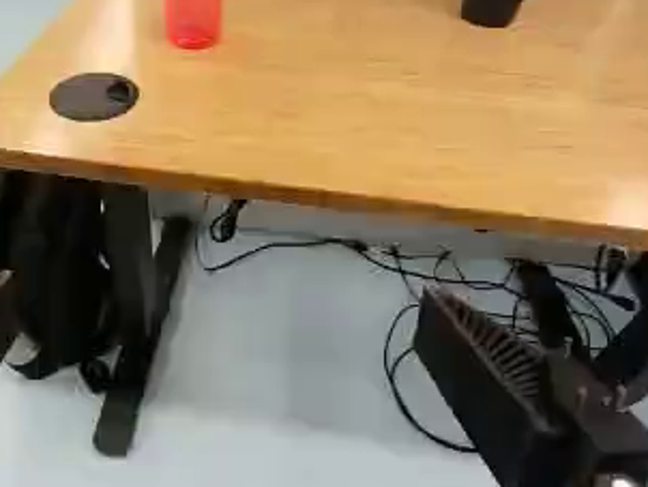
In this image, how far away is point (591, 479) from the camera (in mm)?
127

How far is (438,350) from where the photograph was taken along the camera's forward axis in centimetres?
18.2

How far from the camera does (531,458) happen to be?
0.446 ft

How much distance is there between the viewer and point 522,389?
145mm

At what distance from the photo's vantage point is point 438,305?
0.599 ft

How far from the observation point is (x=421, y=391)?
1.125 metres

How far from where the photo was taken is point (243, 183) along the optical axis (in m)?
0.427

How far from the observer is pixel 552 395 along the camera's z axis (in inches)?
5.53

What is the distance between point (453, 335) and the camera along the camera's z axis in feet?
0.559
